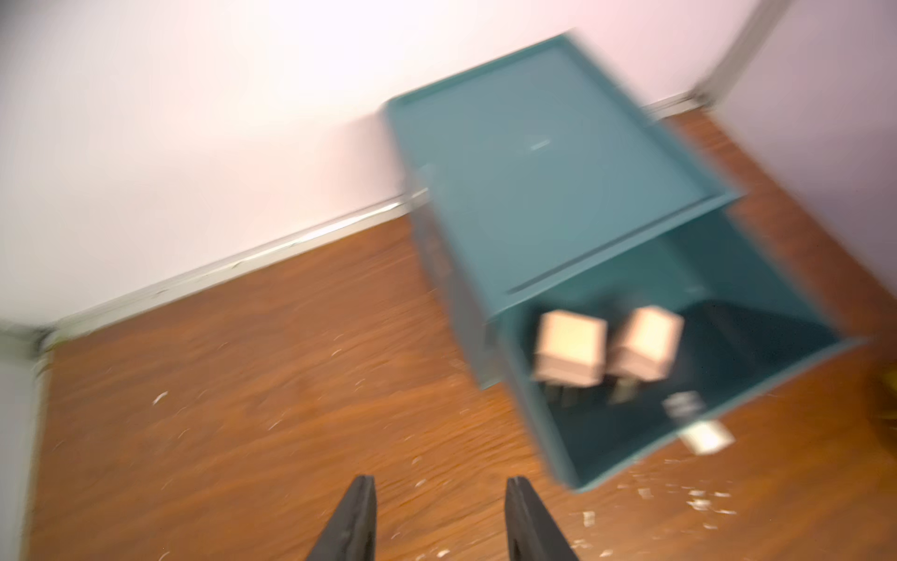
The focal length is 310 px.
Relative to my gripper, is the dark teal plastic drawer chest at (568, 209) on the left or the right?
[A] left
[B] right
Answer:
B
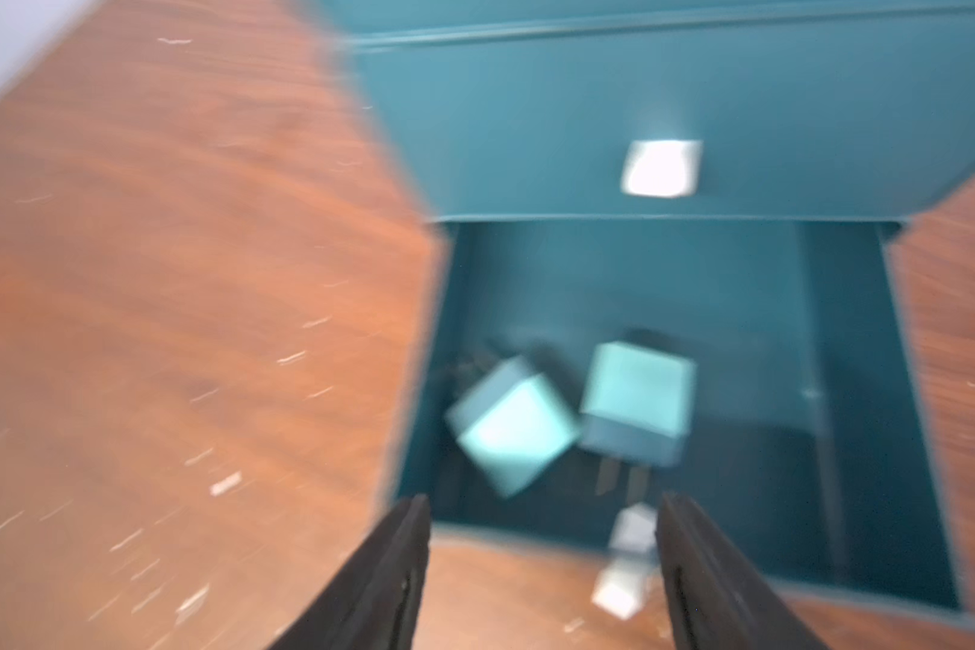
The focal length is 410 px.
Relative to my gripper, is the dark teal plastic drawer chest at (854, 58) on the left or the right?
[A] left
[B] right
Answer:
B
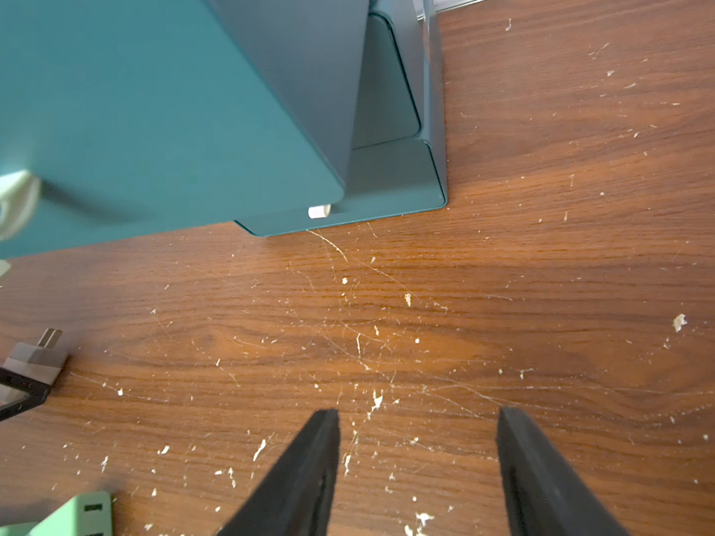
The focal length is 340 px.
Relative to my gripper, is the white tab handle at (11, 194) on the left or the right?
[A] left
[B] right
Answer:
A
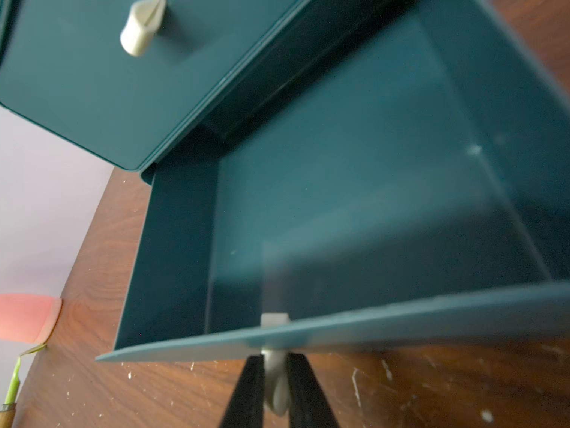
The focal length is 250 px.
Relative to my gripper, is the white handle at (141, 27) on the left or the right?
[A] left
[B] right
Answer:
A
